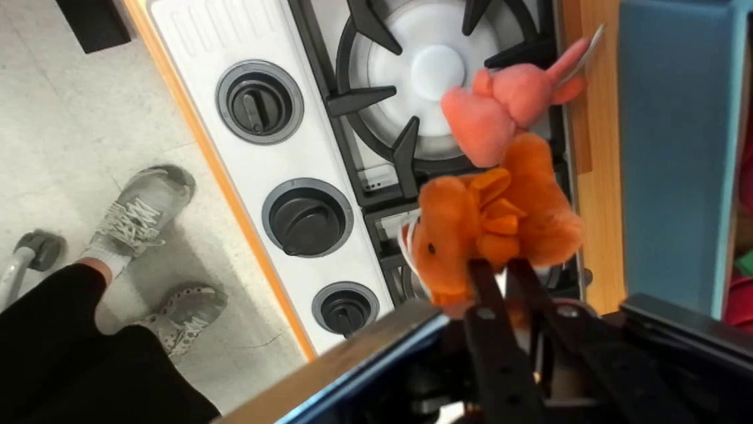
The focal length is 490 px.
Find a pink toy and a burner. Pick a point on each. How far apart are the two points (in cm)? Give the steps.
Pink toy: pixel (516, 100), depth ~ 24.6 cm
Burner: pixel (436, 72), depth ~ 26.9 cm
Gap across the image ~ 4.5 cm
Depth gap = 26.9 - 24.6 = 2.3 cm
Straight-line distance = sqrt(gap across the image**2 + depth gap**2) = sqrt(4.5**2 + 2.3**2) = 5.1 cm
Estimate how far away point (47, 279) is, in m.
0.702
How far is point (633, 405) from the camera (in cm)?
8.9
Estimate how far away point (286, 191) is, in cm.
30.1
